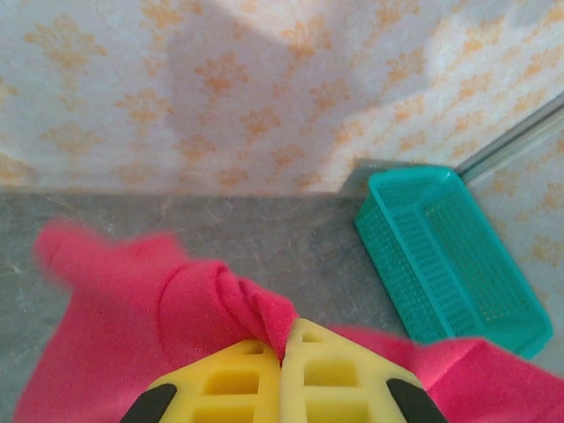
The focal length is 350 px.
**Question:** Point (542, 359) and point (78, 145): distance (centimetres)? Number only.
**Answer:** 81.6

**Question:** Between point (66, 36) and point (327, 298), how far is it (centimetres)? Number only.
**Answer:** 46.6

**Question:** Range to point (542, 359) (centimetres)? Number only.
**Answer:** 61.7

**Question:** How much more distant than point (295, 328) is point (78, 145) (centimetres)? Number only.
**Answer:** 32.5

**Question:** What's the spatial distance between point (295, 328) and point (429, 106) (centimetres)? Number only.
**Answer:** 51.6

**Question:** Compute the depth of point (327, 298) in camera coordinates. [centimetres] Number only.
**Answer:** 55.3

